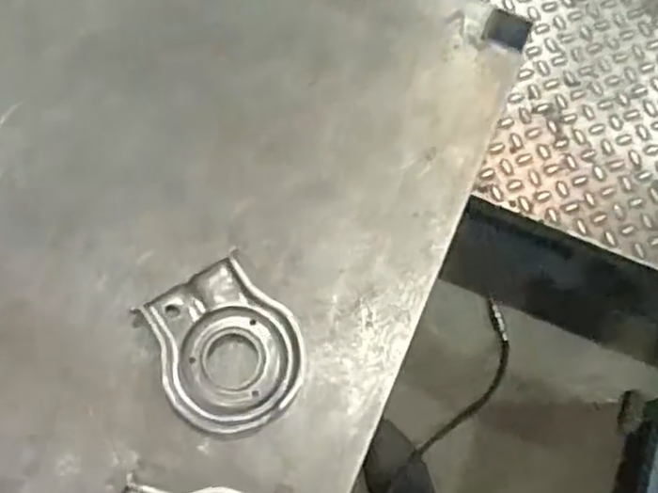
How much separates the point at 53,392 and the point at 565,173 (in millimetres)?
850

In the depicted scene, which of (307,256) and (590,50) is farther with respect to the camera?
(590,50)

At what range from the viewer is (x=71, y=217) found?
0.543 meters

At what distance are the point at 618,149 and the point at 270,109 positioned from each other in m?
0.727

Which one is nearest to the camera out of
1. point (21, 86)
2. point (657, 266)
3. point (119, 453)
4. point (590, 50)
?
point (119, 453)

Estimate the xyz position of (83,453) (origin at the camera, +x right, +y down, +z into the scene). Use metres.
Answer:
(-0.179, 0.150, 0.492)

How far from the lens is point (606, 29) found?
1.149 m

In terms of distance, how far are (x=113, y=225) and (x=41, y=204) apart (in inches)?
2.32

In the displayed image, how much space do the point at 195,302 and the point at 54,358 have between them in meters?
0.112

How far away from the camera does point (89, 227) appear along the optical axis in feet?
1.783

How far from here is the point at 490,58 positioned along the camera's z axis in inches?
23.88

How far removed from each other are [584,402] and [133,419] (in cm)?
100.4

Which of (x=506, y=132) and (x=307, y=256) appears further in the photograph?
(x=506, y=132)

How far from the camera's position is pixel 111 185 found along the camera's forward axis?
556 millimetres

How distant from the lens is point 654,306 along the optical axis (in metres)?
1.236

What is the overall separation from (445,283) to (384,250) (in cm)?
76.1

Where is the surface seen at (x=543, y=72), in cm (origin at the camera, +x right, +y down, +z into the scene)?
(35.9, -29.0, 113.0)

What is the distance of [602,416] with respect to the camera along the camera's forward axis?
49.83 inches

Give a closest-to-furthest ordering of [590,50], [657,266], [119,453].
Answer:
1. [119,453]
2. [657,266]
3. [590,50]

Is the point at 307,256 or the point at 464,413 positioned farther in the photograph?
the point at 464,413

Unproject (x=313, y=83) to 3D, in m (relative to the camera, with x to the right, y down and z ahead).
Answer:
(-0.014, -0.143, 0.591)

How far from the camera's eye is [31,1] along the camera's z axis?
591 mm

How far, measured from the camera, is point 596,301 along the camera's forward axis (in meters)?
1.239
